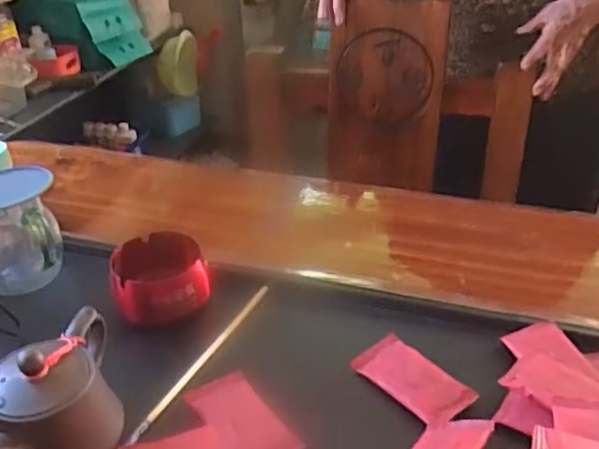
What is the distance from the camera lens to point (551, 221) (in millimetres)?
673

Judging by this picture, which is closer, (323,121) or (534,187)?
(323,121)

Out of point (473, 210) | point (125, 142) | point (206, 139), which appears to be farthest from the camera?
point (206, 139)

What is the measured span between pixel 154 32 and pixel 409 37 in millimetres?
1295

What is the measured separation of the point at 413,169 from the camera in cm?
97.8

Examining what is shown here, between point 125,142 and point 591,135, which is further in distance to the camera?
point 125,142

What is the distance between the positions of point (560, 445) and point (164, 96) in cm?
189.5

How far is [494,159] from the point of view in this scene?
96.1 centimetres

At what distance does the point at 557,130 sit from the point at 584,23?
0.19 meters

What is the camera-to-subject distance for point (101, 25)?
5.792 feet

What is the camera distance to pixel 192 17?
214.4cm

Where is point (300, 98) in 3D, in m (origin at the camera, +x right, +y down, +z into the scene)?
(0.001, -0.188, 0.969)

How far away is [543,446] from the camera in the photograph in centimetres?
33.9

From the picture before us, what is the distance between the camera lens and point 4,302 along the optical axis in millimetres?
554

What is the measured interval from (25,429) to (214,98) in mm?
1959

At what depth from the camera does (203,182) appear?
0.77m

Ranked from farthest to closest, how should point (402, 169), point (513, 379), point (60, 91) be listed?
point (60, 91)
point (402, 169)
point (513, 379)

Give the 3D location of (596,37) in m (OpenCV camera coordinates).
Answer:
(0.437, -0.274, 0.951)

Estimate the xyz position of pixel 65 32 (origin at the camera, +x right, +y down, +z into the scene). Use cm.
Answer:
(-63.1, -51.8, 174.7)

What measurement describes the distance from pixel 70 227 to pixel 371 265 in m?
0.31

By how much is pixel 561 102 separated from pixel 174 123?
139.9cm

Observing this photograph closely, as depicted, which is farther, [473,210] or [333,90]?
[333,90]

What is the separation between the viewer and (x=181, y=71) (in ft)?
6.71
